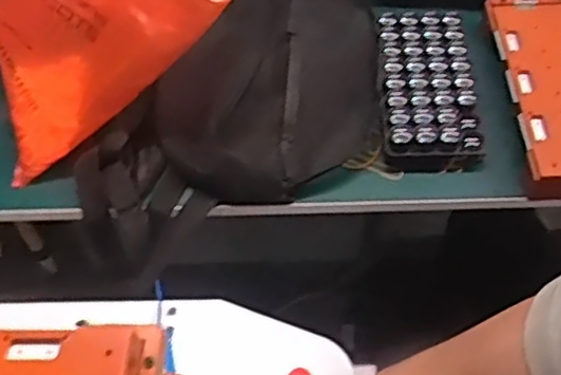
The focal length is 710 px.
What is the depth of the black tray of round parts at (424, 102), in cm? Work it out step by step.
Edges: (427, 12), (433, 172)
True span ≈ 16.9 cm
Span in pixels = √((433 - 427)² + (172 - 12)²) = 160 px
Distance = focal length × true span / span in pixels = 710 × 16.9 / 160 = 75.0 cm
